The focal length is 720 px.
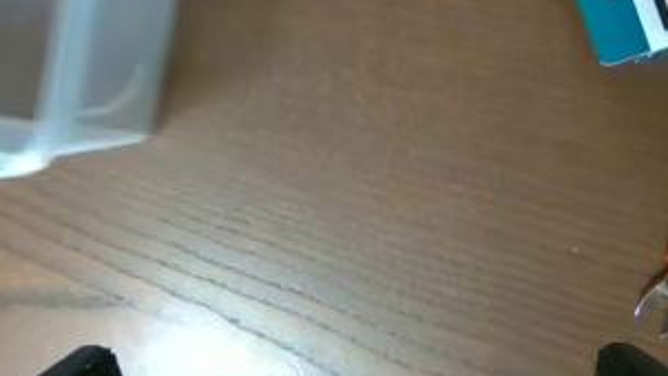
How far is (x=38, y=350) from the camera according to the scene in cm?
32.5

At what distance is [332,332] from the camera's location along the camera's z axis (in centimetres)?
30.2

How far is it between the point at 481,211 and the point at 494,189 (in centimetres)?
1.0

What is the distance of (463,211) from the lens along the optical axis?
0.955 feet

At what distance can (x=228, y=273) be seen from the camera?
0.308 metres

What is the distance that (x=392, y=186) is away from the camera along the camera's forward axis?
295 millimetres

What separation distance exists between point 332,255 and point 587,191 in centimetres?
10.5

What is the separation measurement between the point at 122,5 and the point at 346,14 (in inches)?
3.82

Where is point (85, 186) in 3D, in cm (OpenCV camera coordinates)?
(-10.9, -0.1, 31.7)

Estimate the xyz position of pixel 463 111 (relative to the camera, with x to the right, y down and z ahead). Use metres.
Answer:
(0.053, -0.031, 0.289)

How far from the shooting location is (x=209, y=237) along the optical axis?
30.9 cm

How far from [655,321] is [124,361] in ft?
0.723

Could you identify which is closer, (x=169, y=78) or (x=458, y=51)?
(x=458, y=51)

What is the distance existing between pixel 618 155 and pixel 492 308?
7.8 centimetres

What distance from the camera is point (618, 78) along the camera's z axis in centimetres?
27.8

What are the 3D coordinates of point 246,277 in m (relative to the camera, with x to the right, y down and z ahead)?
(-0.037, 0.037, 0.307)

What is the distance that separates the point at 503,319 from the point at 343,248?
0.230ft

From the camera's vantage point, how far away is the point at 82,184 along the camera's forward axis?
317 mm

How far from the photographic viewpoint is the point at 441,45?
0.289 m
